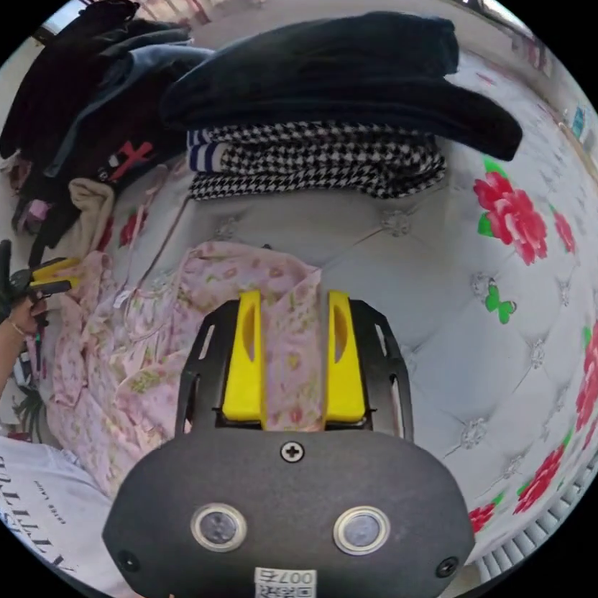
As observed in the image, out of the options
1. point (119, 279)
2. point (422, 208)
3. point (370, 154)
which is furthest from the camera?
point (119, 279)

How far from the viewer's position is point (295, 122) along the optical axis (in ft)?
0.520

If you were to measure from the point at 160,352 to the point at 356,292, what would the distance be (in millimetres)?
237

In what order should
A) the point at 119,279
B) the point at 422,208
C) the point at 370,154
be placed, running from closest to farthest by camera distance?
the point at 370,154, the point at 422,208, the point at 119,279

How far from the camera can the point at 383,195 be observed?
208 millimetres

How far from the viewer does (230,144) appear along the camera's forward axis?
0.650 feet

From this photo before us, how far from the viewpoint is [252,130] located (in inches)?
6.84

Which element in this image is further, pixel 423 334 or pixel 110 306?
pixel 110 306

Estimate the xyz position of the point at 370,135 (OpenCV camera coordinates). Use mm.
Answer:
(71, -155, 150)

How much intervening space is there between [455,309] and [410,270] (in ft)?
0.209

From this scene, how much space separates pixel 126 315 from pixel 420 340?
15.51 inches

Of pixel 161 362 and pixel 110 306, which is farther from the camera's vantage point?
pixel 110 306

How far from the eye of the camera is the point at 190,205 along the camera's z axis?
27.6 cm

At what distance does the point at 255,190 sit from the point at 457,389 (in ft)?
1.061

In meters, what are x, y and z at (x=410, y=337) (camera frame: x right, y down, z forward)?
(0.109, 0.037, 0.178)

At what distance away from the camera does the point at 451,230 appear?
0.626ft

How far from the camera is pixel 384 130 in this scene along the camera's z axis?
0.141 metres

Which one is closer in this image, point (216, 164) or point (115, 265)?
point (216, 164)

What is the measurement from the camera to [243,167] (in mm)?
214

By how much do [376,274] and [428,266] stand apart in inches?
2.31

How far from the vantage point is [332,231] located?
217 mm

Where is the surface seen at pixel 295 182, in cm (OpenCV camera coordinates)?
(-0.3, -13.7, 21.6)

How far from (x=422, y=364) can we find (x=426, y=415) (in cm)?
5.2
